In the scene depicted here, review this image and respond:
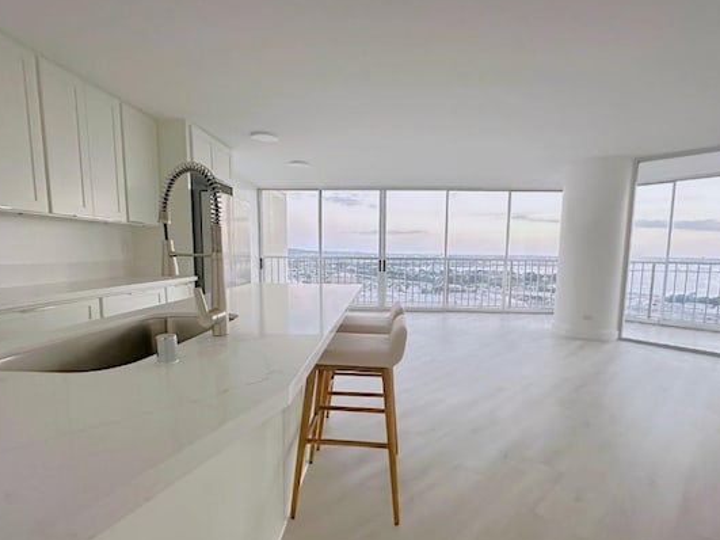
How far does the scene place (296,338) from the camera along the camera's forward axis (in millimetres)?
1061

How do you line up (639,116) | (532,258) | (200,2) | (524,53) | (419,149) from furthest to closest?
1. (532,258)
2. (419,149)
3. (639,116)
4. (524,53)
5. (200,2)

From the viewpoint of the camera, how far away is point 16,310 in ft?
6.58

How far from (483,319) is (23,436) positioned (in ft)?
19.4

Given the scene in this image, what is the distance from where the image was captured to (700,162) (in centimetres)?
459

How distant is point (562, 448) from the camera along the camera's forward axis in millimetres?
2090

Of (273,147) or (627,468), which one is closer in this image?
(627,468)

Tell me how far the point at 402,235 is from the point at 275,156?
9.02ft

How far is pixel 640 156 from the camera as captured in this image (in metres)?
4.27

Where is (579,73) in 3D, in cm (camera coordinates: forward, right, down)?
(240, 139, -123)

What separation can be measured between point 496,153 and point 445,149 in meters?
0.62

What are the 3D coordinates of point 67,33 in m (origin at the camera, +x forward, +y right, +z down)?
(2.13, -1.57, -1.27)

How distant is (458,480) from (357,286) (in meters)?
1.21

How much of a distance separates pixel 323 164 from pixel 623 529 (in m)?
4.63

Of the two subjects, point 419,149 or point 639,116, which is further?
point 419,149

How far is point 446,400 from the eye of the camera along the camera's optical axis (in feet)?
9.03

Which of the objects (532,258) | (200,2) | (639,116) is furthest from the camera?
(532,258)

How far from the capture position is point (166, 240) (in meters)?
1.21

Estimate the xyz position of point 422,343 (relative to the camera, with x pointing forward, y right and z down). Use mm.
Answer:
(4368, 744, 881)

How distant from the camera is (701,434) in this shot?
223cm

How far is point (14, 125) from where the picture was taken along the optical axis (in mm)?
2258

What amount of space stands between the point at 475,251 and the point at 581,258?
2264 millimetres

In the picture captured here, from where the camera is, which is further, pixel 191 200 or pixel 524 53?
pixel 191 200
